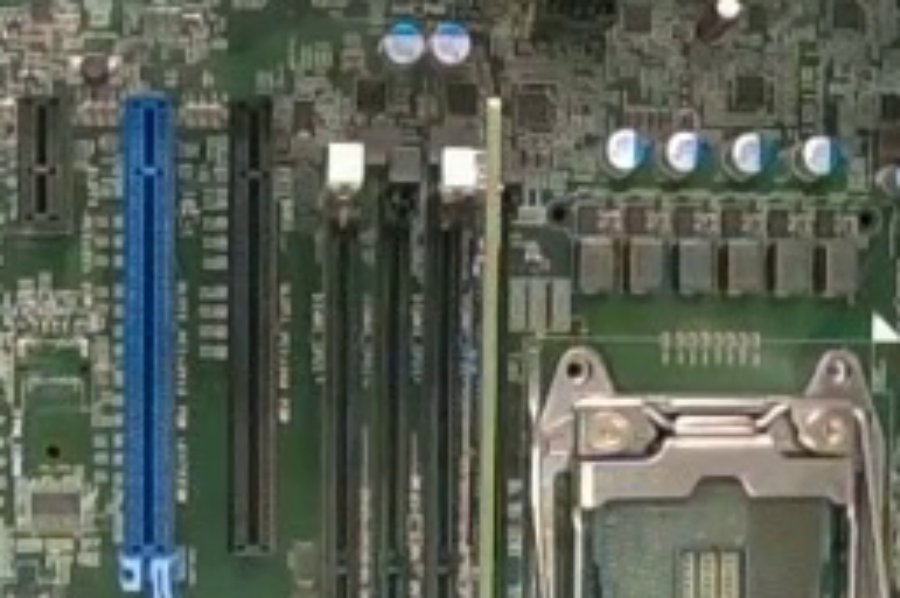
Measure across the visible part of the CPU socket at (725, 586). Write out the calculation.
Physical size ~ 7.8 cm
Edge pixels: (529, 594), (886, 581)
Size in the image = sqrt((886 - 529)**2 + (594 - 581)**2) = 357 px
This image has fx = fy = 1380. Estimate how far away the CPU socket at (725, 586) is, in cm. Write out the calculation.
Distance = focal length * physical size / size in the image = 1380 * 7.8 / 357 = 30.2 cm
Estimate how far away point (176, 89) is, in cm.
28.1
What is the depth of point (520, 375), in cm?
28.9
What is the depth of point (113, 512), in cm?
28.2
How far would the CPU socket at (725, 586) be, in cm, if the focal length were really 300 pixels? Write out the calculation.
Distance = focal length * physical size / size in the image = 300 * 7.8 / 357 = 6.6 cm
